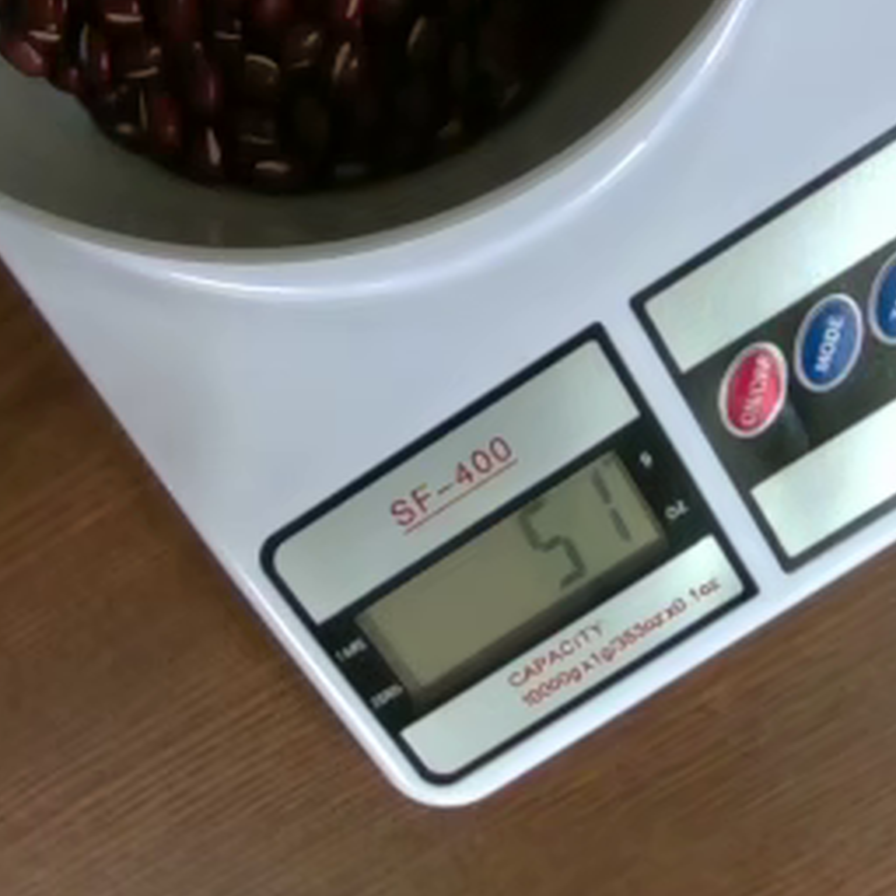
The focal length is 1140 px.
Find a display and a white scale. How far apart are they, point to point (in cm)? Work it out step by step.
Display: at (540, 561), depth ≈ 19.5 cm
White scale: at (540, 425), depth ≈ 18.8 cm
Offset in the image plane ≈ 2.3 cm
Depth offset = 19.5 - 18.8 = 0.7 cm
Total distance = sqrt(offset in the image plane^2 + depth offset^2) = sqrt(2.3^2 + 0.7^2) = 2.4 cm
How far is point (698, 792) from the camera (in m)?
0.22
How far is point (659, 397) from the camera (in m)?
0.19
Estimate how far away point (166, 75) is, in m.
0.15
